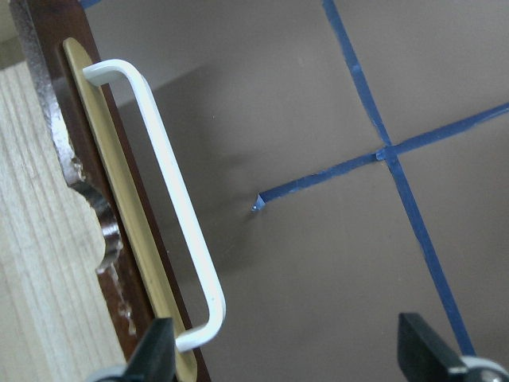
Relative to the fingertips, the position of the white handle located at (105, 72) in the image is higher.
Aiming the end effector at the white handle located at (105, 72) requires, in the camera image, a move up.
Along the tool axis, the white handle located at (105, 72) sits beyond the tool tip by 6 centimeters.
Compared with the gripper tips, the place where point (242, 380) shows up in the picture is lower.
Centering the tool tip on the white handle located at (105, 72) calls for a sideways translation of 10 centimeters to the left.
